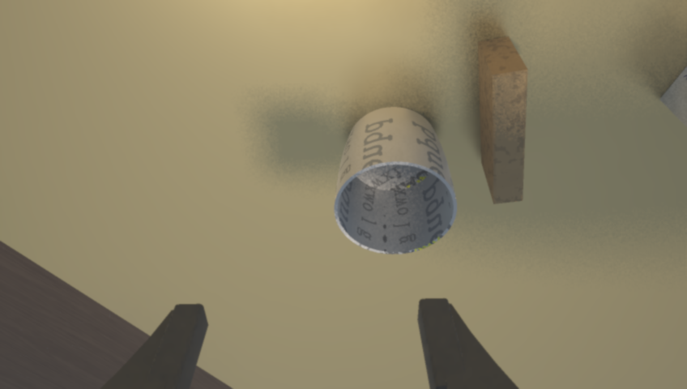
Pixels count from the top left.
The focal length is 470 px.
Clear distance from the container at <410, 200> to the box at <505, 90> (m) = 0.018
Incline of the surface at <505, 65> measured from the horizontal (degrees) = 90
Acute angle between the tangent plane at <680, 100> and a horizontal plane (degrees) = 90
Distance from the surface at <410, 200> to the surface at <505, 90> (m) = 0.078
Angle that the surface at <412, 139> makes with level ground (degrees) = 88
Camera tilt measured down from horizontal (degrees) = 51
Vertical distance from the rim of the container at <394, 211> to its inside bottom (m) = 0.042
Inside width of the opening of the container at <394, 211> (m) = 0.049
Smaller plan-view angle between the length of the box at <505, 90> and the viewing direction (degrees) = 15
